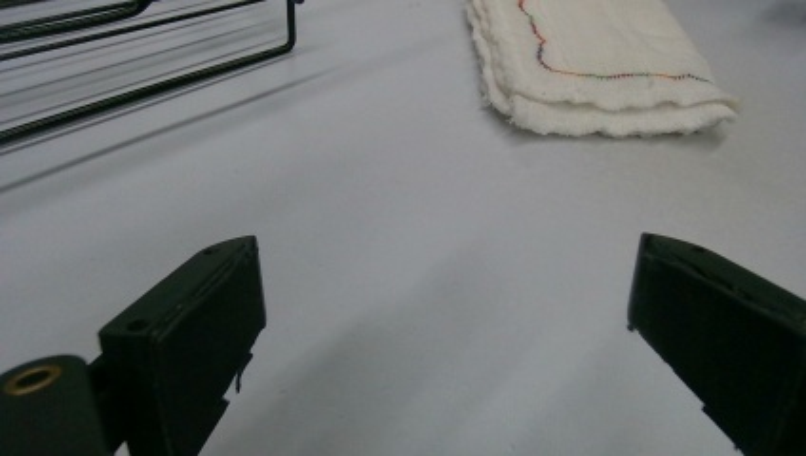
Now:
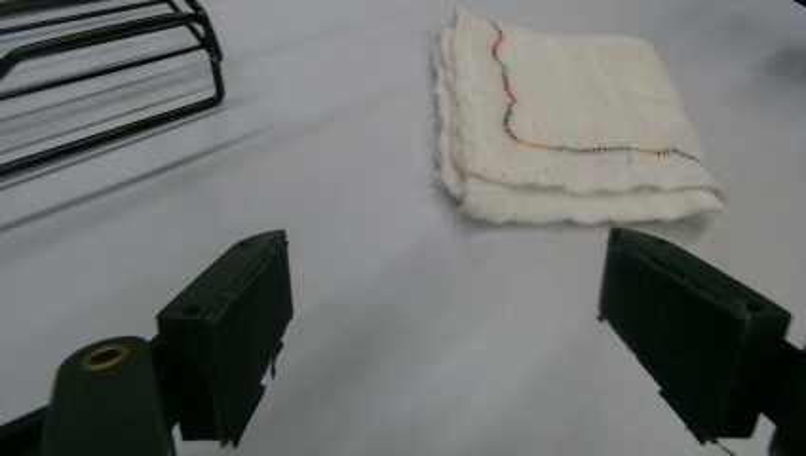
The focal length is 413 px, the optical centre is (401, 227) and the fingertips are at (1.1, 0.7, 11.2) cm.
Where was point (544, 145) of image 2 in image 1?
[575, 72]
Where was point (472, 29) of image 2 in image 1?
out of view
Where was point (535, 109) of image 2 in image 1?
[562, 46]
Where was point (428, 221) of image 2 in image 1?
[480, 136]
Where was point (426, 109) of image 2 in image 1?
[466, 53]
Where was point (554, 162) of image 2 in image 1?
[585, 85]
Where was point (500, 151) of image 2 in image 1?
[538, 77]
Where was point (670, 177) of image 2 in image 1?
[687, 95]
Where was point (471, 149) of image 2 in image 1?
[514, 74]
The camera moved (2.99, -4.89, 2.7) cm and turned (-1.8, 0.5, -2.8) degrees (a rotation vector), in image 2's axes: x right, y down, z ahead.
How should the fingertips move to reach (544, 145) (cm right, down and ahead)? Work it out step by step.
Same point in image 1: (575, 72)
Lens distortion: small
With the camera's turn undone = (575, 72) rotated by (1.8, -0.5, 2.8) degrees = (581, 66)
Parallax in y = 66 - 145 = -79 px
Pixels from centre = 66 - 227 = -161 px
Depth = (focal length * move down - pixels from centre * move ahead) / parallax = (413 * (-4.89) - (-161) * 2.7) / (-79) = (-2019.57 - (-434.7)) / (-79) = -1584.87 / (-79) = 20.1 cm
Right of the camera = (x - centre x) * depth / focal length = (544 - 401) * 20.1 / 413 = 7.0 cm
Down from the camera = (y - centre y) * depth / focal length = (145 - 227) * 20.1 / 413 = -4.0 cm
Offset = (right, down, depth) - fingertips = (7.0, -4.0, 20.1) - (1.1, 0.7, 11.2) = (5.9, -4.7, 8.9) cm
Between the fingers? no
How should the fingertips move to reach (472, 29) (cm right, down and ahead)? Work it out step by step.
Same point in image 1: out of view, so can't triangulate
Depth by eye ≈ 24.7 cm
Right of the camera = (x - centre x) * depth / focal length = (472 - 401) * 24.7 / 413 = 4.2 cm
Down from the camera = (y - centre y) * depth / focal length = (29 - 227) * 24.7 / 413 = -11.8 cm
Offset = (right, down, depth) - fingertips = (4.2, -11.8, 24.7) - (1.1, 0.7, 11.2) = (3.1, -12.5, 13.5) cm
Between the fingers? no
